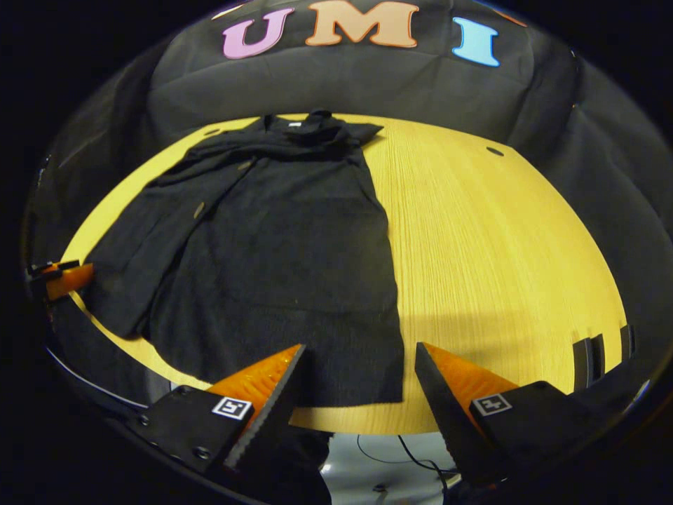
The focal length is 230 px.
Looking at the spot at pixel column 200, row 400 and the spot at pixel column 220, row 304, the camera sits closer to the spot at pixel column 200, row 400.
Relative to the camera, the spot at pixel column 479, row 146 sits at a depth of 488 millimeters.
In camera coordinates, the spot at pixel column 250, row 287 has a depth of 179 millimeters.
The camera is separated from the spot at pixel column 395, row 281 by 188 millimeters.
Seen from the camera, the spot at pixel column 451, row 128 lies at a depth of 602 millimeters.
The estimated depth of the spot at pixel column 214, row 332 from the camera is 149 millimeters.
